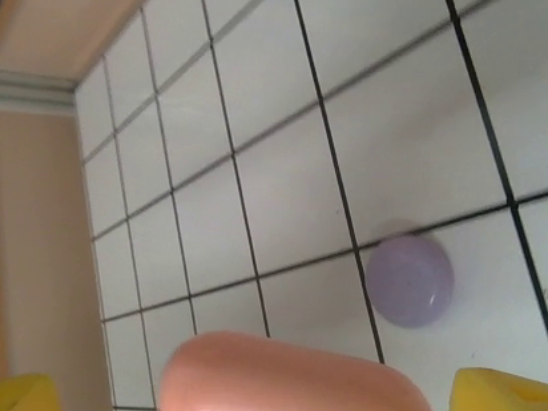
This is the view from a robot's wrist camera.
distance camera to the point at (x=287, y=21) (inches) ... 14.6
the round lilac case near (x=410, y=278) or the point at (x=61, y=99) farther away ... point at (x=61, y=99)
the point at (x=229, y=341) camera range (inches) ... 4.4
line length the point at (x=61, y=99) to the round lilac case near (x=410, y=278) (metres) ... 0.603
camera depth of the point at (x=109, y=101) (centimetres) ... 59.4
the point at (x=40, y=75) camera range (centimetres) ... 69.4
